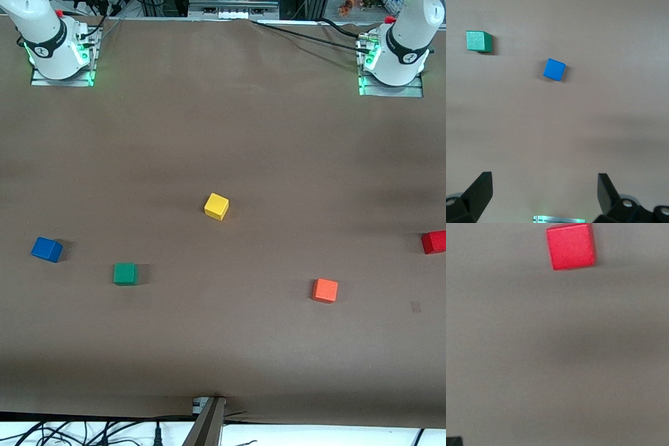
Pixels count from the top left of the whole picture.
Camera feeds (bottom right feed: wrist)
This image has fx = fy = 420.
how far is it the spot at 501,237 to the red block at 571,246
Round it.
roughly 0.11 m
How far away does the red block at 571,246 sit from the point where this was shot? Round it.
roughly 0.47 m
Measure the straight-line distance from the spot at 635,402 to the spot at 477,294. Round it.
roughly 0.26 m
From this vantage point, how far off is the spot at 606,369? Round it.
roughly 0.57 m
